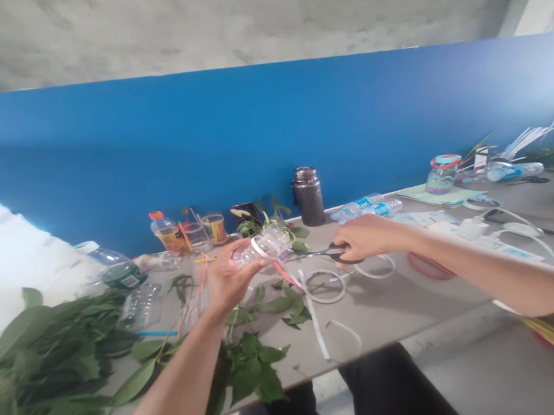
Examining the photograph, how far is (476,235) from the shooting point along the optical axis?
406 millimetres

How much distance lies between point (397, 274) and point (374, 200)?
0.36m

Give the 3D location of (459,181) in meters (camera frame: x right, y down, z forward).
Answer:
(0.761, -0.145, 0.723)

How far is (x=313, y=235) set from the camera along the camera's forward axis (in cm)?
58.9

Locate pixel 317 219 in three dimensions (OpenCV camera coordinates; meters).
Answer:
(0.141, 0.056, 0.621)

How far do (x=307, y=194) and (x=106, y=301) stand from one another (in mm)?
605

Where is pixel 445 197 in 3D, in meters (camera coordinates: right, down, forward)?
(0.625, -0.050, 0.644)

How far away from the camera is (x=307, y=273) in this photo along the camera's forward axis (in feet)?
1.43

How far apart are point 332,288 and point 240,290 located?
213 millimetres

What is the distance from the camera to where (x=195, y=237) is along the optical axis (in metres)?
0.61

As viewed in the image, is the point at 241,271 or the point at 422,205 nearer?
the point at 241,271

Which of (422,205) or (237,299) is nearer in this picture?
(237,299)

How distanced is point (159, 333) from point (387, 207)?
2.352ft

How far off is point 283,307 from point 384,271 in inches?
9.88

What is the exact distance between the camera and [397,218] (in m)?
0.61

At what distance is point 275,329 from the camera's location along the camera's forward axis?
33.7 cm

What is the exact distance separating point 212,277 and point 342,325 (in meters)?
0.26

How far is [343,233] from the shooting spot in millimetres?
293

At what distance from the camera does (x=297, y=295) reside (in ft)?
1.29

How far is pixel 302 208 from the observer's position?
610mm

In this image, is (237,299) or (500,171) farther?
(500,171)
